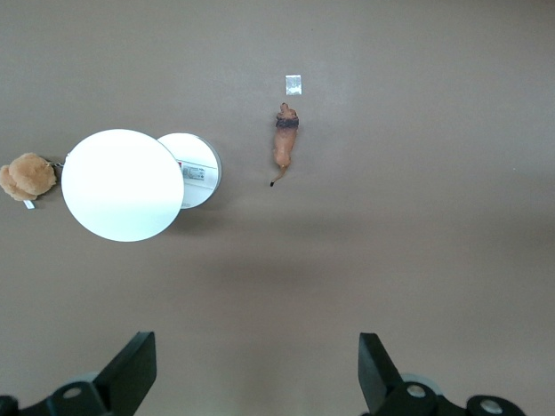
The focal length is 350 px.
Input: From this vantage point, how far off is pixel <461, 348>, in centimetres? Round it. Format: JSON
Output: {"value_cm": 64}
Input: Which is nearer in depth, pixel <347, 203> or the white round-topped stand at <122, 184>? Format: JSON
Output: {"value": "white round-topped stand at <122, 184>"}
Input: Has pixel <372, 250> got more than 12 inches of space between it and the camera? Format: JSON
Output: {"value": true}
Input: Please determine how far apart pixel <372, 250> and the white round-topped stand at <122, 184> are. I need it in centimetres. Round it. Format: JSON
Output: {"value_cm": 42}
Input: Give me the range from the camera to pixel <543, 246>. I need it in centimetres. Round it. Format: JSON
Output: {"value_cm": 61}
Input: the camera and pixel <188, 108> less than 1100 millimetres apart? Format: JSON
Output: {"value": true}
